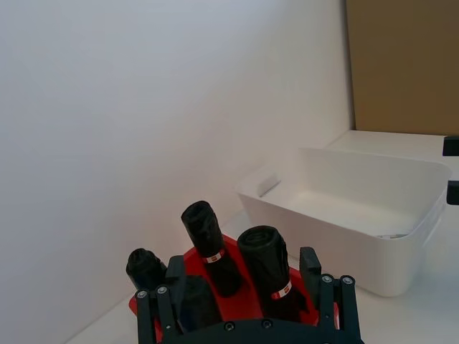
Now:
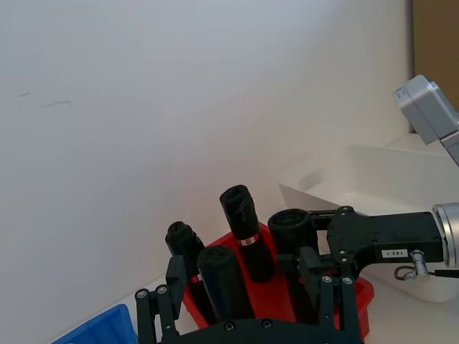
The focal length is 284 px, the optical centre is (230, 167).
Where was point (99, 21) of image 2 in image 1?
[23, 26]
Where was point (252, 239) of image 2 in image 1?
[218, 255]
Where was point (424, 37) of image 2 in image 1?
[357, 41]
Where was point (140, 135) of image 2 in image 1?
[84, 153]
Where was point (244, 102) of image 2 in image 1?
[196, 110]
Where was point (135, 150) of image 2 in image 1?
[80, 170]
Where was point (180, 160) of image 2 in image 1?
[132, 177]
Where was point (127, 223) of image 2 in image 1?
[77, 251]
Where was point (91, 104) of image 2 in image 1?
[22, 123]
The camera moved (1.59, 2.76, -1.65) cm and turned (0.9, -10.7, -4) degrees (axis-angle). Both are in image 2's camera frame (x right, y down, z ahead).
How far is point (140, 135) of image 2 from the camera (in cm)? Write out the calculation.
Match in image 1: (84, 153)
Lens distortion: small
Without the rotation = (84, 153) rotated by (-0.9, 10.7, 4) degrees = (147, 151)
Disparity in y = 151 - 135 = 16 px
Pixels from centre = 151 - 167 = -16 px
Depth = (focal length * move down - pixels from centre * move ahead) / disparity = (284 * 2.76 - (-16) * (-1.65)) / 16 = (783.84 - 26.4) / 16 = 757.44 / 16 = 47.3 cm
